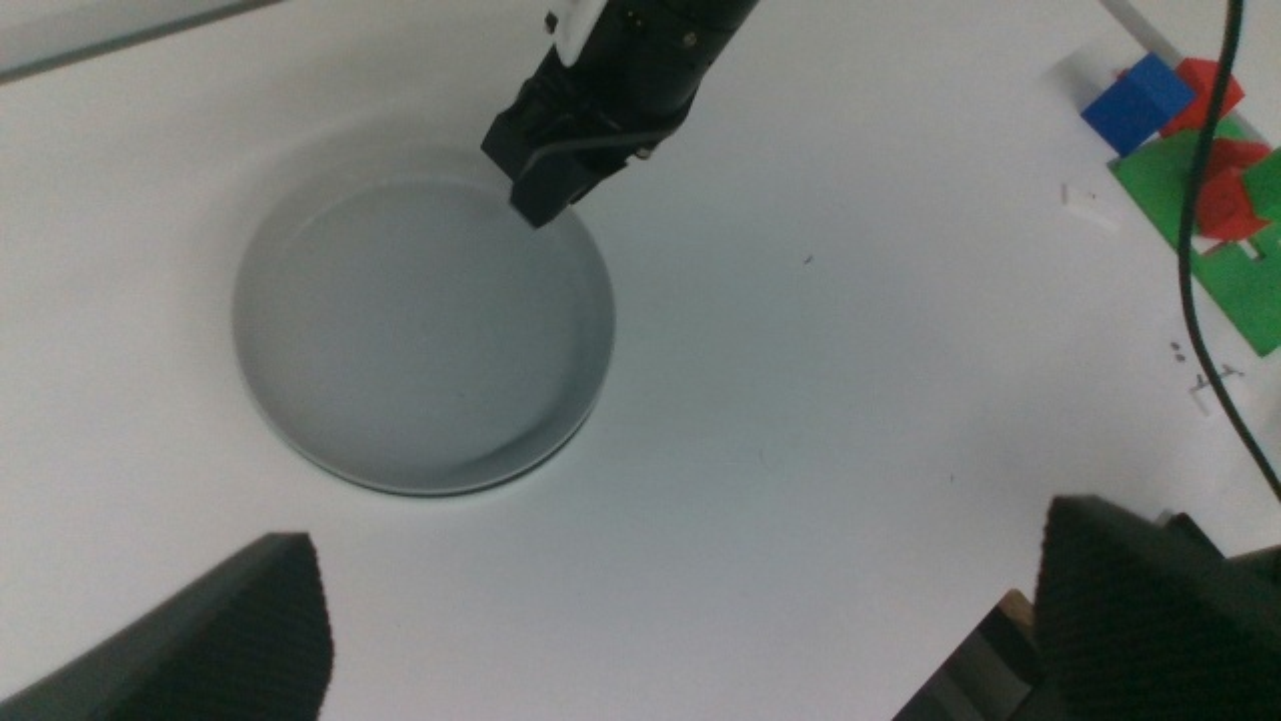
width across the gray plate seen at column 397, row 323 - 19.2 cm
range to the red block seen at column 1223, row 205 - 67.7 cm
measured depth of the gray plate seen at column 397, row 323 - 47.8 cm
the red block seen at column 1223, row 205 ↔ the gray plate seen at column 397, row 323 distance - 60.3 cm
